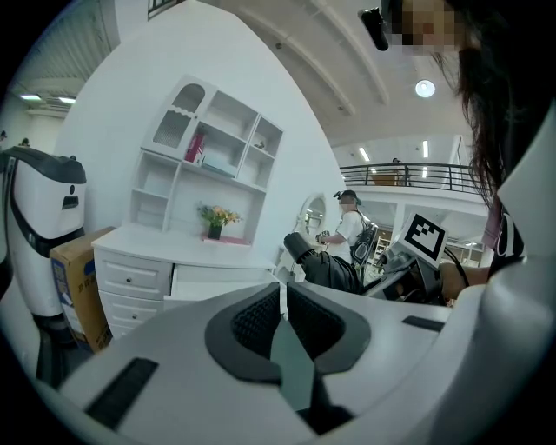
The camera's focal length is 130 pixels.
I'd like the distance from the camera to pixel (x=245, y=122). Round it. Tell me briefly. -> Estimated at 109 centimetres.
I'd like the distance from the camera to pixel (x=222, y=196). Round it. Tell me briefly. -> Estimated at 112 centimetres.
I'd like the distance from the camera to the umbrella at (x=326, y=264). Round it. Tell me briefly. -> Estimated at 18 centimetres.
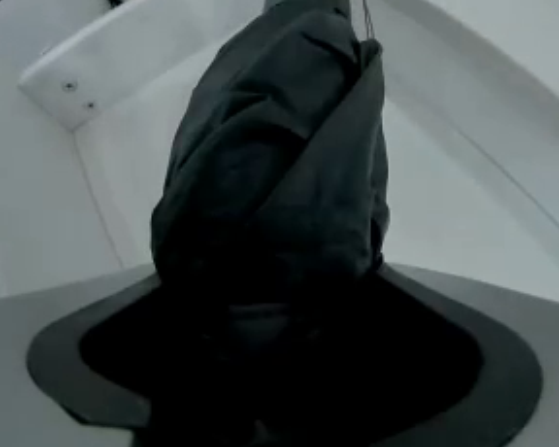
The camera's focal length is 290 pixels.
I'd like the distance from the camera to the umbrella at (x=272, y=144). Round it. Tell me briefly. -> Estimated at 8 centimetres.
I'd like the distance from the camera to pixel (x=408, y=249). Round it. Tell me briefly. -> Estimated at 21 centimetres.
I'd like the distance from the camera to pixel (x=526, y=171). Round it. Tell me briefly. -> Estimated at 16 centimetres.
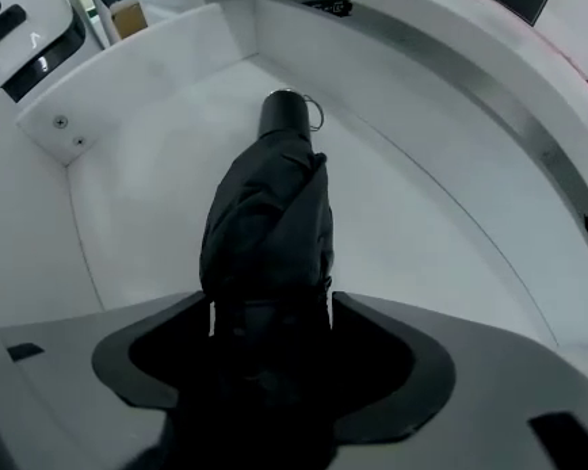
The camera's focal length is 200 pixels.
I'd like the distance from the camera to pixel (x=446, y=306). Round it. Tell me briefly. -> Estimated at 15 centimetres.
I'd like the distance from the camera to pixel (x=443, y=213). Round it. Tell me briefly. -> Estimated at 17 centimetres.
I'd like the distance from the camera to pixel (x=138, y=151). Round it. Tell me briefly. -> Estimated at 16 centimetres.
